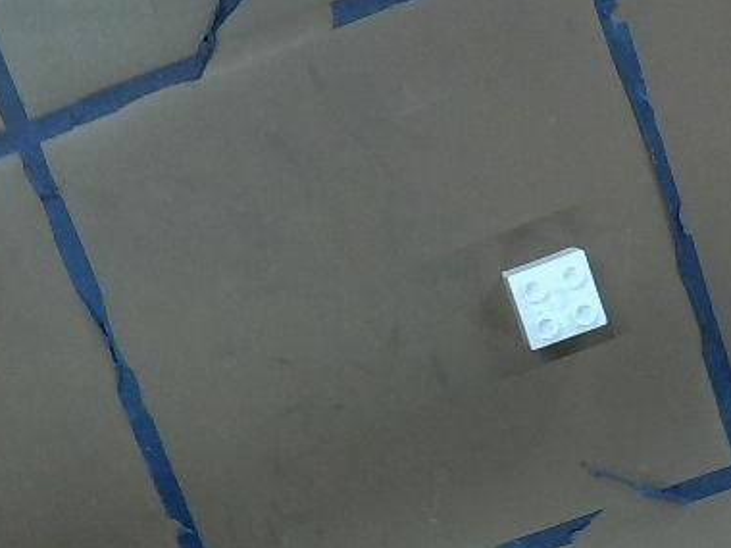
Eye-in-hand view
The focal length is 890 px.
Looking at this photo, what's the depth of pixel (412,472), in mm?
378

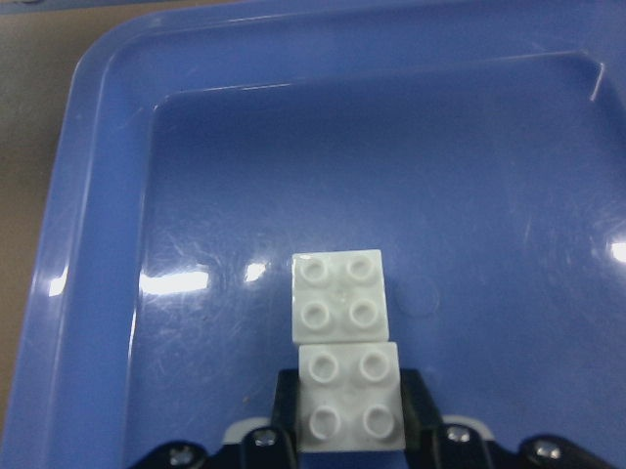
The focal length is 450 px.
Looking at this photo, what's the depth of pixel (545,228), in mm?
182

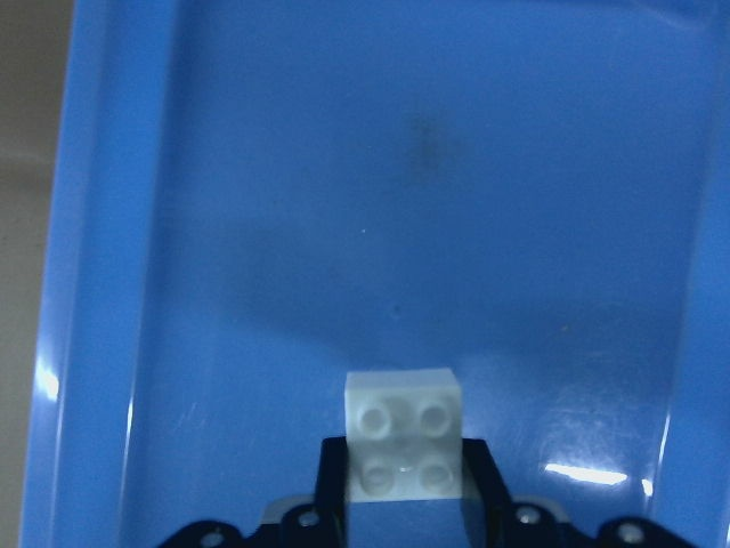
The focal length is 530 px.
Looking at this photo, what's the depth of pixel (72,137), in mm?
196

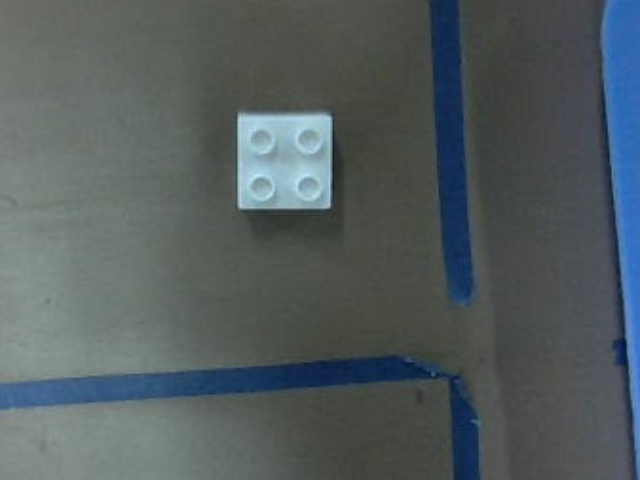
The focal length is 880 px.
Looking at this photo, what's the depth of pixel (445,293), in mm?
333

